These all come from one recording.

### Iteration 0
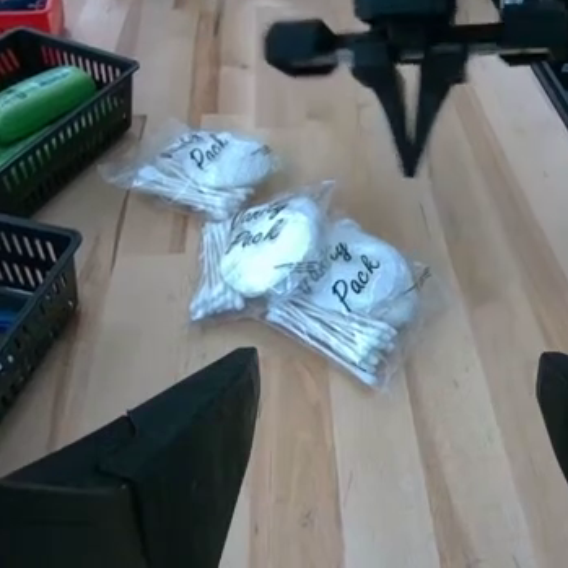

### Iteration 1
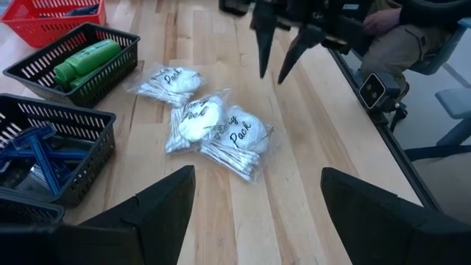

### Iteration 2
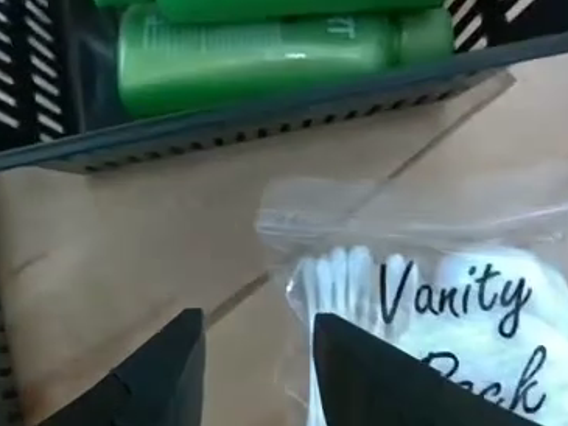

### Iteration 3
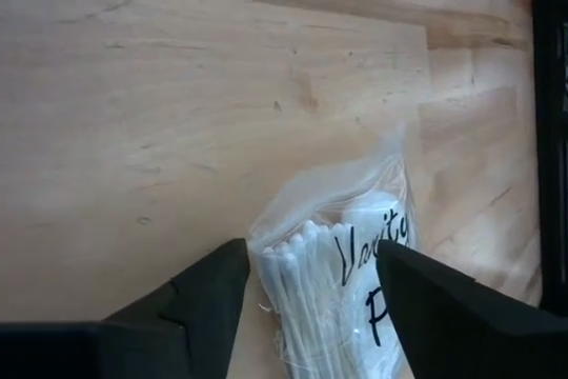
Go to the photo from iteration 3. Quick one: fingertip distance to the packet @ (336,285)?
24 mm

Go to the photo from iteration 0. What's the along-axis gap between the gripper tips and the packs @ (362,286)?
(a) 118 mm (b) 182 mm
b

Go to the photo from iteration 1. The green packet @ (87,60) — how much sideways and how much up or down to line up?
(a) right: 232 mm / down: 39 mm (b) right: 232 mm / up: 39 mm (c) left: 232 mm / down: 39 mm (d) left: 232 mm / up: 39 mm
d

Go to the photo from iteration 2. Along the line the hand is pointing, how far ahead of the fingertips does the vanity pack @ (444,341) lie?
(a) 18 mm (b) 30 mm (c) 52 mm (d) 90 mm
a

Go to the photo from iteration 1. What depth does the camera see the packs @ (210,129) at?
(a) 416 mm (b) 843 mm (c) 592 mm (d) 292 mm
d

